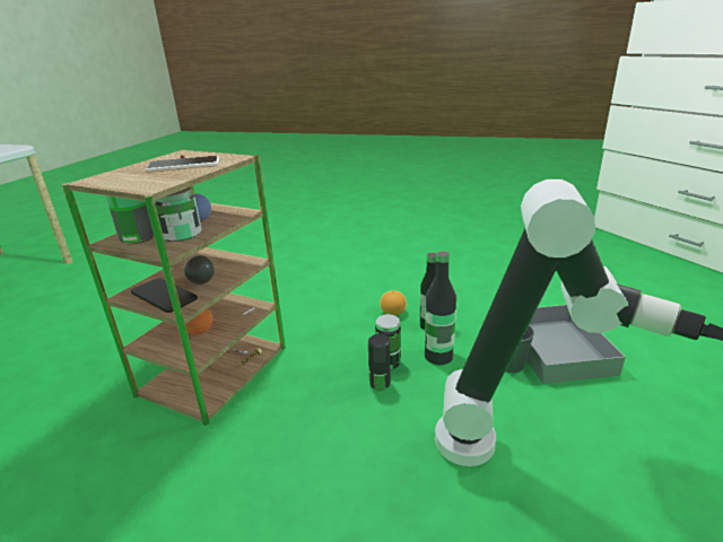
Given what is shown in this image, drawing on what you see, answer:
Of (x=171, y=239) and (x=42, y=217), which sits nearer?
(x=171, y=239)

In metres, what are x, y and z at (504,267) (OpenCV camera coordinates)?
(0.519, -0.014, 1.686)

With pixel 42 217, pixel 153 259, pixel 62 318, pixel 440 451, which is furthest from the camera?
pixel 42 217

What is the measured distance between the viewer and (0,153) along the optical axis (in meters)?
1.581

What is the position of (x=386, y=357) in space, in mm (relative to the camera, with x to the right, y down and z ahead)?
(59, 202, 1086)

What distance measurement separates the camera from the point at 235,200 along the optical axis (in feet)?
8.248

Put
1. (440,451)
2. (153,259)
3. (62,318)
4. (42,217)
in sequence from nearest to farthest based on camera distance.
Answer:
(153,259) → (440,451) → (62,318) → (42,217)

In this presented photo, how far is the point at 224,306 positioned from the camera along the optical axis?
1.231 meters

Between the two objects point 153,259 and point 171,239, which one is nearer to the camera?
point 153,259

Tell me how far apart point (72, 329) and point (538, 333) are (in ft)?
4.554

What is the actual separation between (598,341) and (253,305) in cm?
91.3

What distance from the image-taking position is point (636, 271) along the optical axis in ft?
5.303

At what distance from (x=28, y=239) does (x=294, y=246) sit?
1.247 meters

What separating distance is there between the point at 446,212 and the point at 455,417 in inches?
57.64

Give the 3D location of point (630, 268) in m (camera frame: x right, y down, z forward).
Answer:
(0.952, -0.010, 1.640)

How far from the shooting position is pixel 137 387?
1.132 meters

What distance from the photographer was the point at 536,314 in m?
1.336

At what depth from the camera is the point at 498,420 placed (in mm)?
1024

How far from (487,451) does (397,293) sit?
585 millimetres

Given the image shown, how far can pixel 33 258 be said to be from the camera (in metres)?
1.923

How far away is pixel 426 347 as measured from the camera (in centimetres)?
120.6

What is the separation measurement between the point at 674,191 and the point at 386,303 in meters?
1.113
